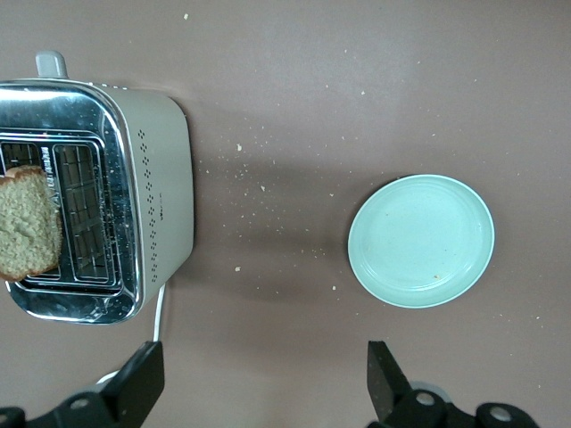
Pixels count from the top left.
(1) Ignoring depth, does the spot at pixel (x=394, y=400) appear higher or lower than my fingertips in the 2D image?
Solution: lower
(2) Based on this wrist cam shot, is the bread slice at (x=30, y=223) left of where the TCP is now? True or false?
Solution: true
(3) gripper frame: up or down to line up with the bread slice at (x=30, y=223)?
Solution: up
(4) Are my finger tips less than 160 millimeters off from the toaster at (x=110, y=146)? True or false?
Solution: false
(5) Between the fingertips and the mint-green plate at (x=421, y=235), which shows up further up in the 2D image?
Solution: the mint-green plate at (x=421, y=235)
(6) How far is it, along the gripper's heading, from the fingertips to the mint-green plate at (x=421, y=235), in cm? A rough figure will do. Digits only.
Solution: 33
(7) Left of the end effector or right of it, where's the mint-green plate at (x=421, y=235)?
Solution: right
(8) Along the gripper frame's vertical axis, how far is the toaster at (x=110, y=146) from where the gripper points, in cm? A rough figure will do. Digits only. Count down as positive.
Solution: -11
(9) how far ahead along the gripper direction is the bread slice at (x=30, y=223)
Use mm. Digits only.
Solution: 174
